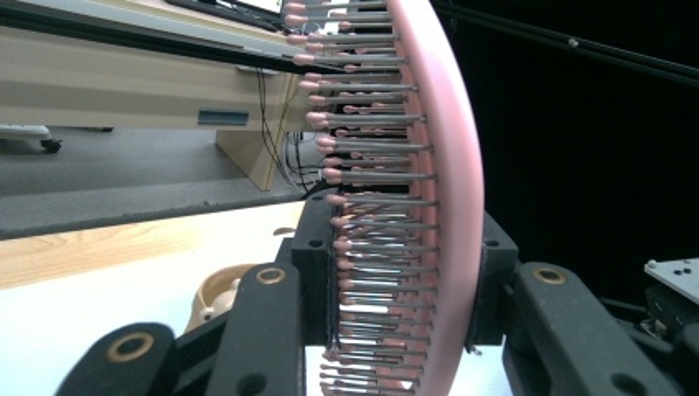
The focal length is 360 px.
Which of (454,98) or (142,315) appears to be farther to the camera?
(142,315)

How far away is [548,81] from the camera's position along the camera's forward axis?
3.530 feet

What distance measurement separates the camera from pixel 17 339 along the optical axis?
0.27m

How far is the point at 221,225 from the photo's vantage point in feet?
1.61

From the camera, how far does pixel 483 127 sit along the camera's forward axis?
4.202 ft

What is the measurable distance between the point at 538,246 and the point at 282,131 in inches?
46.59

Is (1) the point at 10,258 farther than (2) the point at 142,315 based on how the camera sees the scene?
Yes

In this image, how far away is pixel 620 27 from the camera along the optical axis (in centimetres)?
91.5

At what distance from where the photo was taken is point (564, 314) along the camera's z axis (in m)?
0.06

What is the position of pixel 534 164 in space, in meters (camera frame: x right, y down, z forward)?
(0.596, -0.110, 1.148)

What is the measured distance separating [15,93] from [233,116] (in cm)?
67.6

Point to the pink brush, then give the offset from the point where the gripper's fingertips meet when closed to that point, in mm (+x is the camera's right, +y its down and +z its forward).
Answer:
(450, 174), offset (10, -12, -43)

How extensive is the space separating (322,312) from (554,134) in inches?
47.50

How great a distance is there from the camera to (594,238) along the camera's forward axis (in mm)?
1041

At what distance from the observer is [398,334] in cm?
8.8

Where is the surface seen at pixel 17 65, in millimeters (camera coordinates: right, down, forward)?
(-945, -378, 1012)

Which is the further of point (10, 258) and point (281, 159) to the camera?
point (281, 159)

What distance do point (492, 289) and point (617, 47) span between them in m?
1.15
